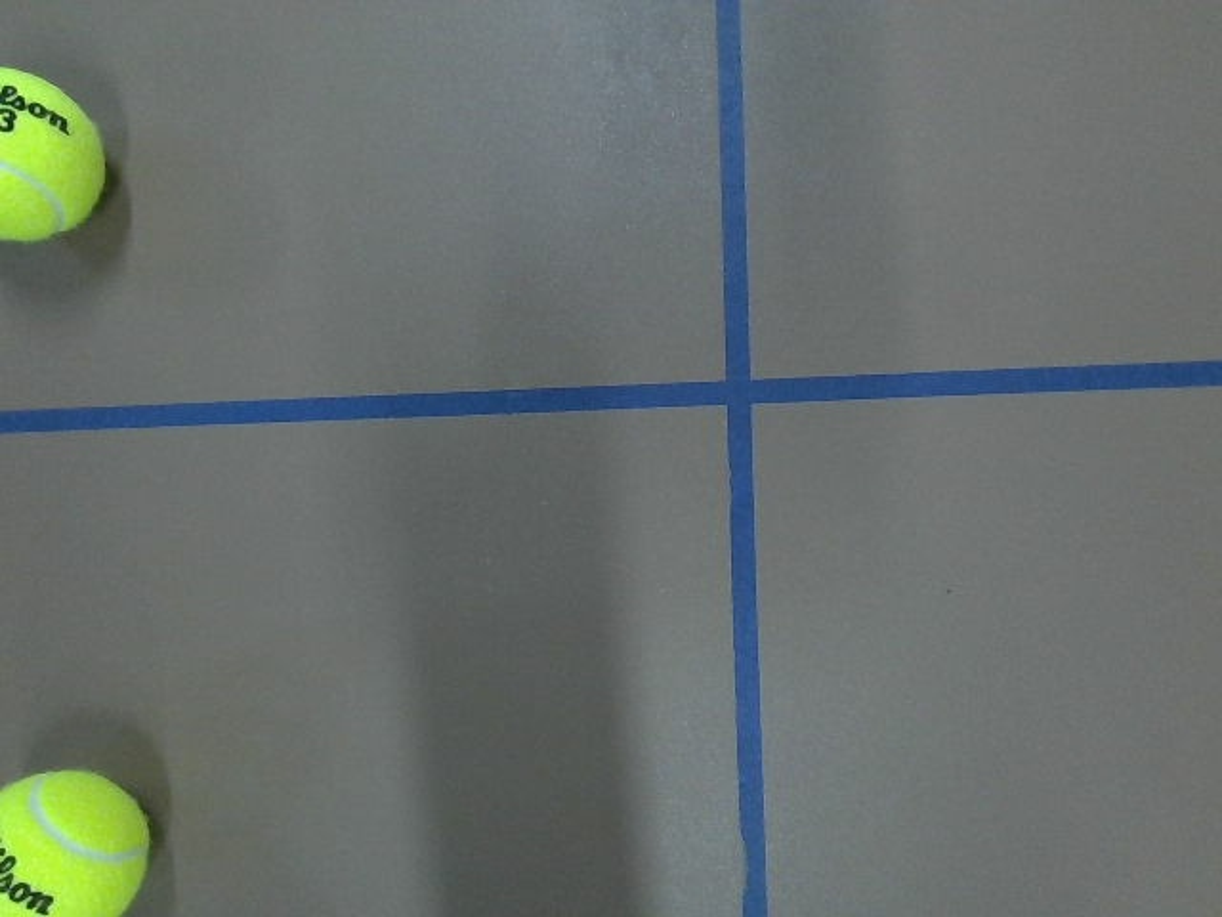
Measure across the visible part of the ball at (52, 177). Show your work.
Real span: about 6.0 cm
Edge pixels: (52, 85), (52, 235)
Span in the image = 235 - 85 = 150 px
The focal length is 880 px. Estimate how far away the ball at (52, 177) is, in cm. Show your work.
Depth = focal length * real span / span in the image = 880 * 6.0 / 150 = 35.2 cm
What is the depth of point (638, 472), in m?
0.369
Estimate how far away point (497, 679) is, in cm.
37.3
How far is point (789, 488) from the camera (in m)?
0.363
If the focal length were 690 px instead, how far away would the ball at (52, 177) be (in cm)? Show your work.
Depth = focal length * real span / span in the image = 690 * 6.0 / 150 = 27.6 cm
